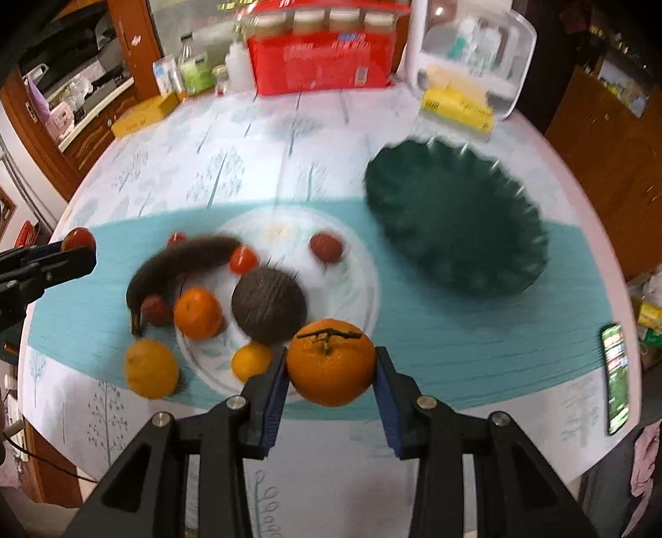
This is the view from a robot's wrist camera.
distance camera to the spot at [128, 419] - 0.165 metres.
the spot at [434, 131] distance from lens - 0.368 metres.
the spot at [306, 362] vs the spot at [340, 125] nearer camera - The spot at [306, 362].
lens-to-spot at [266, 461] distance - 0.159 metres.
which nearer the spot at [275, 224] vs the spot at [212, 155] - The spot at [275, 224].
